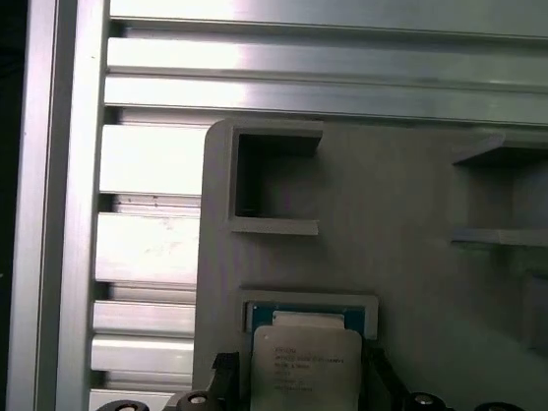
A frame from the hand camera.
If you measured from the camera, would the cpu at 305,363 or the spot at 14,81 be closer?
The cpu at 305,363.
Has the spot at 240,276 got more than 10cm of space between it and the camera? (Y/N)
Y.
